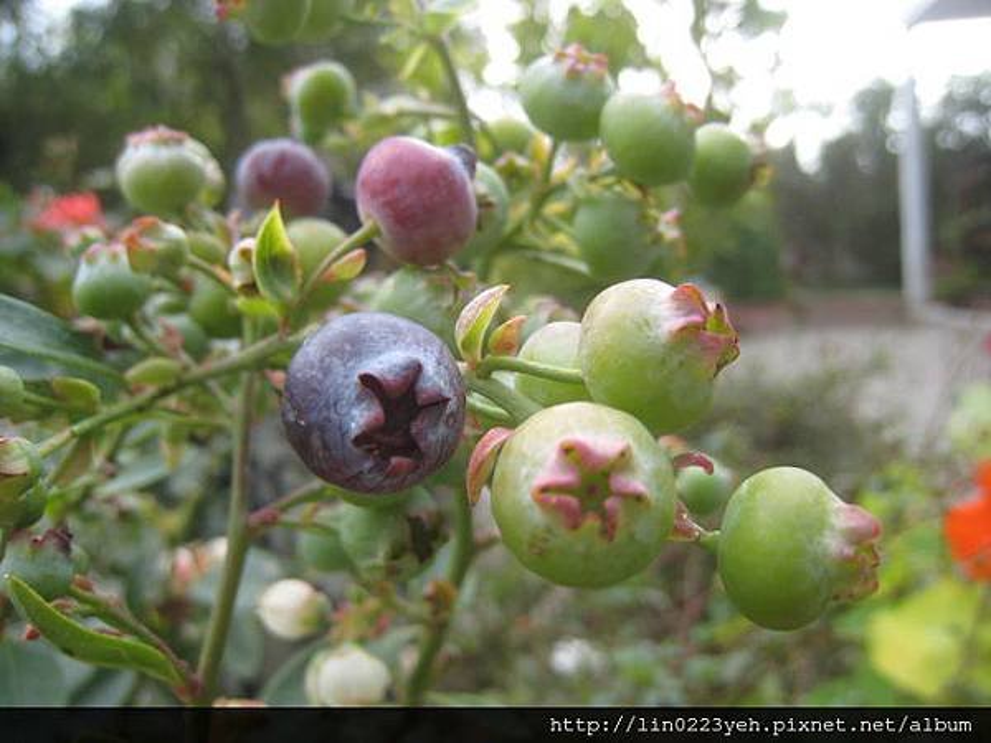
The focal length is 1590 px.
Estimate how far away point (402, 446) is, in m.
0.115
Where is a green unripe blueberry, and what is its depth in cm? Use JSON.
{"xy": [583, 496], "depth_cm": 10.8}
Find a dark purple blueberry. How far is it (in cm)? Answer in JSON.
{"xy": [374, 403], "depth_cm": 11.3}
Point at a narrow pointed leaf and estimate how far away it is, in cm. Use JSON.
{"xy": [90, 638], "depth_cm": 12.6}
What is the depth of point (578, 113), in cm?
16.0
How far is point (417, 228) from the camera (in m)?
0.133
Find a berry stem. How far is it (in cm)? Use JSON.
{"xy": [233, 545], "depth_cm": 14.9}
